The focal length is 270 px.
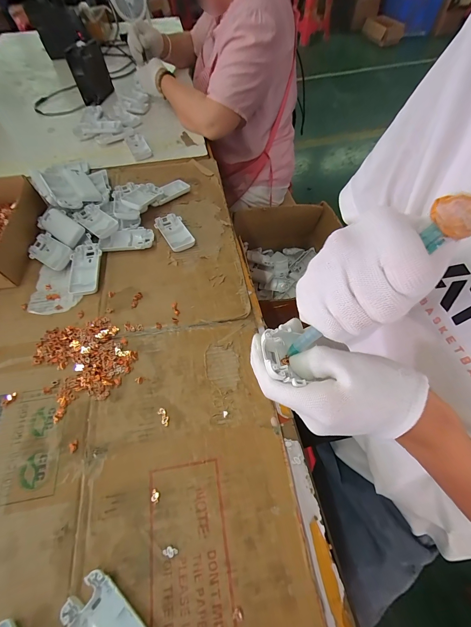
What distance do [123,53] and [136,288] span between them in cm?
98.0

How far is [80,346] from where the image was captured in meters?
0.39

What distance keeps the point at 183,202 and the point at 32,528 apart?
0.54 meters

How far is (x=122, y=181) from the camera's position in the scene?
0.60 metres

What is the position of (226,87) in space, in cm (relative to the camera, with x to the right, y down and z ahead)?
(-2.1, -50.1, 60.0)

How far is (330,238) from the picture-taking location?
184 millimetres

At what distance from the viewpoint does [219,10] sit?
68.1cm

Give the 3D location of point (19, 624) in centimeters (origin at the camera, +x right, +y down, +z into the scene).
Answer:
(-19.8, 28.5, 24.8)

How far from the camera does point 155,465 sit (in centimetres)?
31.5

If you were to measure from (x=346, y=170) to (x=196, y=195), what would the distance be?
1.42 meters

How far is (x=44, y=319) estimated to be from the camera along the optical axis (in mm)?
419

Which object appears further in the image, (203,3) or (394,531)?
(203,3)

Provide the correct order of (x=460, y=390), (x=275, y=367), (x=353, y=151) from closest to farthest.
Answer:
1. (x=275, y=367)
2. (x=460, y=390)
3. (x=353, y=151)

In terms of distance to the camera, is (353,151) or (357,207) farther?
(353,151)

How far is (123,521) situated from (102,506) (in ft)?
0.09

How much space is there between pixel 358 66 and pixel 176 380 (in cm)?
280.0

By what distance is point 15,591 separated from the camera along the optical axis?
260 mm

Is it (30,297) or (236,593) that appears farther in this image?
(30,297)

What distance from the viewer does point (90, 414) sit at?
0.34 meters

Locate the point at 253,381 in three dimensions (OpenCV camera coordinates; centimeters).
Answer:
(2.4, 9.2, 36.6)

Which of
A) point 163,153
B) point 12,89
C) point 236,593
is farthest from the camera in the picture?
point 12,89

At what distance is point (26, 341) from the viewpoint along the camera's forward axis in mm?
397

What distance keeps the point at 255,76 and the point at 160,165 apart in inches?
11.41
